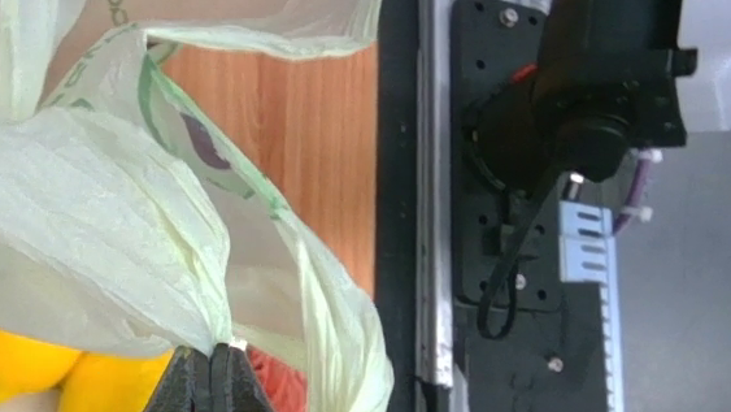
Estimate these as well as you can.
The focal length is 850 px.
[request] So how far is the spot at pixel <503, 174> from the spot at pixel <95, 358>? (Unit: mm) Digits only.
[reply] 270
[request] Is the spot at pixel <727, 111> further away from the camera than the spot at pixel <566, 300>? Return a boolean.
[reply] false
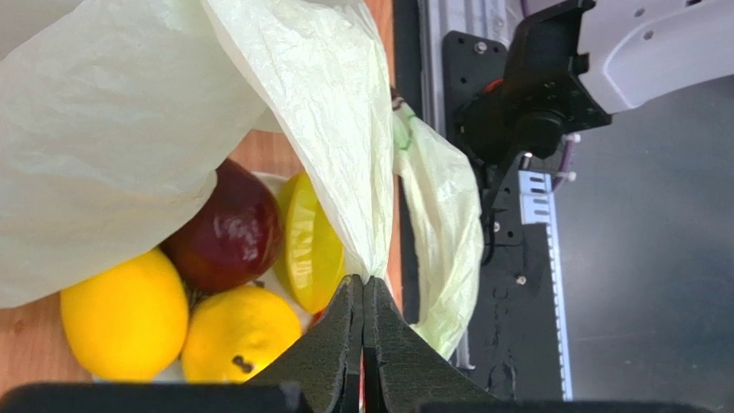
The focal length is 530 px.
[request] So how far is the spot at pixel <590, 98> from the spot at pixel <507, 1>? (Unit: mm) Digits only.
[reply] 243
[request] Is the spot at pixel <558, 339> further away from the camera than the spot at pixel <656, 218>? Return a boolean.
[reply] false
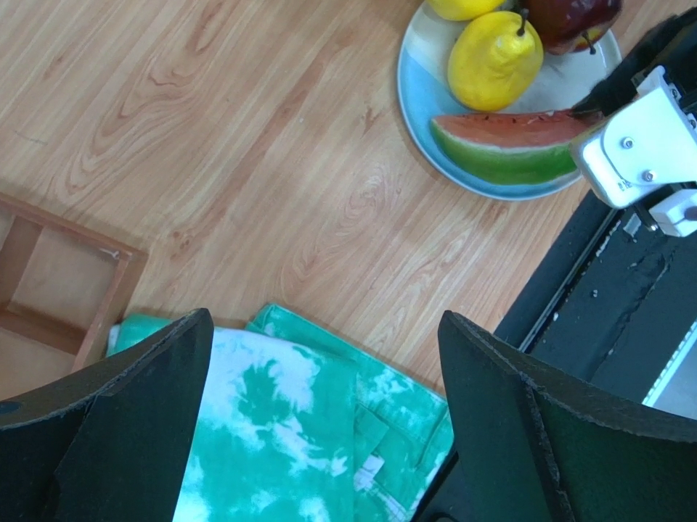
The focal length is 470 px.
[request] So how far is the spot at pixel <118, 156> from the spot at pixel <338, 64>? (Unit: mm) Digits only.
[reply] 205
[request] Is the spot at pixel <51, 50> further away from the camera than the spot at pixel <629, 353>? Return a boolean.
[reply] false
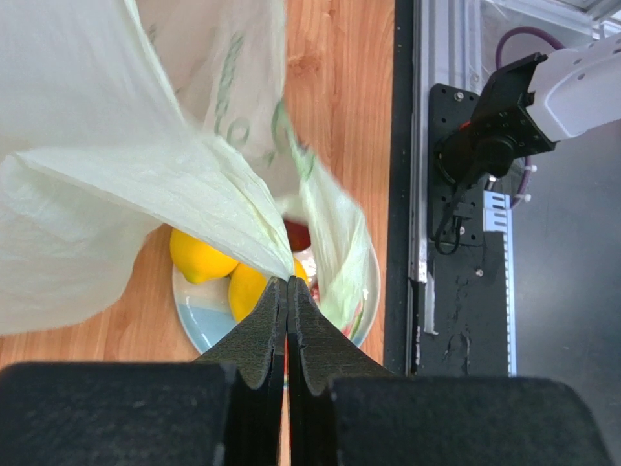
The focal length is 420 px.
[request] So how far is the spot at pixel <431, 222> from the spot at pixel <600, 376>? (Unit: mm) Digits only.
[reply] 289
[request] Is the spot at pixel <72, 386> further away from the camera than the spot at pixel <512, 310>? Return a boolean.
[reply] false
